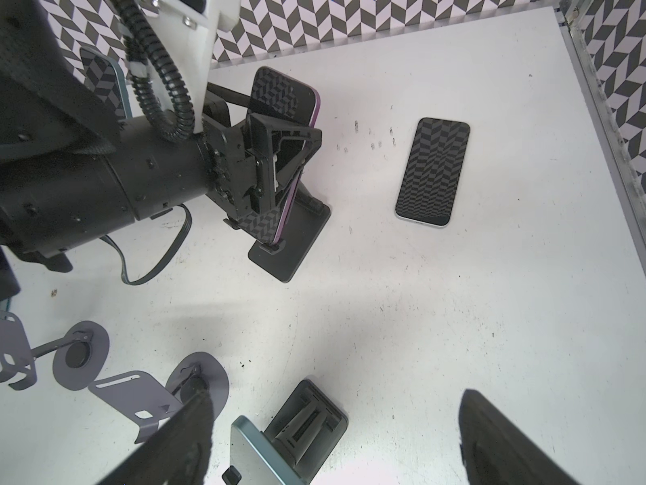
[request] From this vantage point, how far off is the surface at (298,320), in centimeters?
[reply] 34.4
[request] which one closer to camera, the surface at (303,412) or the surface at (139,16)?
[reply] surface at (139,16)
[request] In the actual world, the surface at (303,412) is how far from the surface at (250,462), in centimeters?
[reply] 11.6
